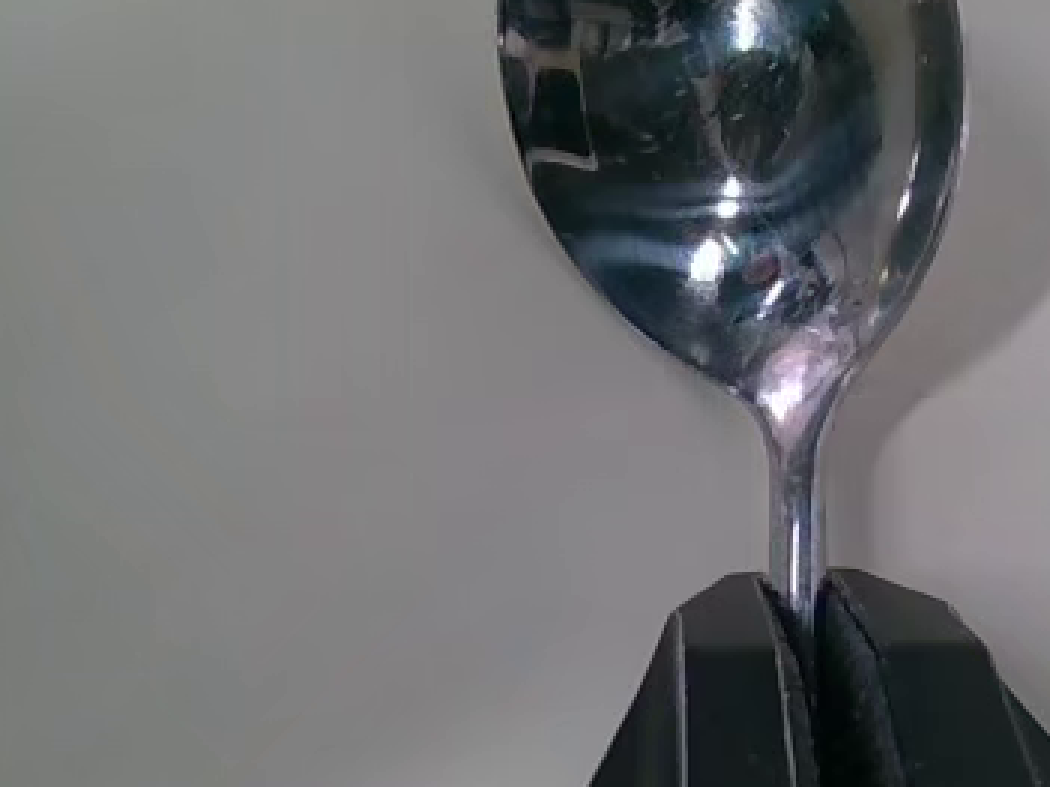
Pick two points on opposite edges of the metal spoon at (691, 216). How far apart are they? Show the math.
Actual size ~ 3.5 cm
Endpoints: (545, 216), (946, 216)
Size in pixels = 946 - 545 = 401 px
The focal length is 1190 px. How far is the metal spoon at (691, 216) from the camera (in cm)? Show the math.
Depth = focal length * actual size / size in pixels = 1190 * 3.5 / 401 = 10.4 cm
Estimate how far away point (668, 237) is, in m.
0.10
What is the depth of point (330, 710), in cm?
10.7
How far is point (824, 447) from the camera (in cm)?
10.2
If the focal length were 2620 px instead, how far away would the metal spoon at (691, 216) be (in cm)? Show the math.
Depth = focal length * actual size / size in pixels = 2620 * 3.5 / 401 = 22.9 cm
